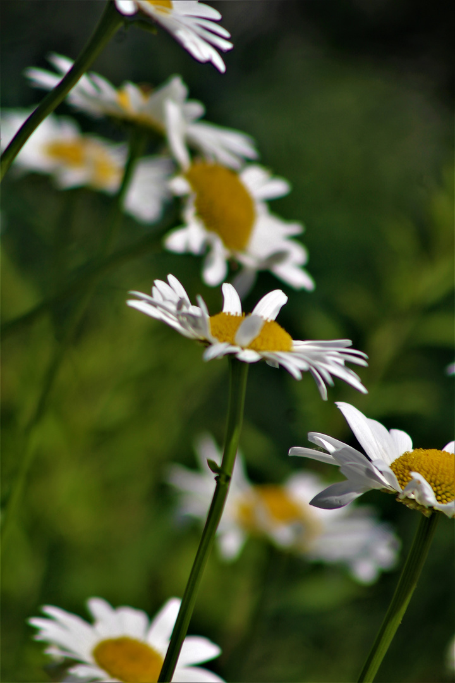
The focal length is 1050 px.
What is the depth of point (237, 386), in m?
0.20
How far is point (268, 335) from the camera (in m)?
0.21
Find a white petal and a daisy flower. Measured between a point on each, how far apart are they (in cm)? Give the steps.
White petal: pixel (370, 434), depth ≈ 20.9 cm
Daisy flower: pixel (249, 334), depth ≈ 20.3 cm
Gap in the image plane ≈ 3.1 cm
Depth gap = 20.9 - 20.3 = 0.6 cm
Total distance = √(gap in the image plane² + depth gap²) = √(3.1² + 0.6²) = 3.2 cm
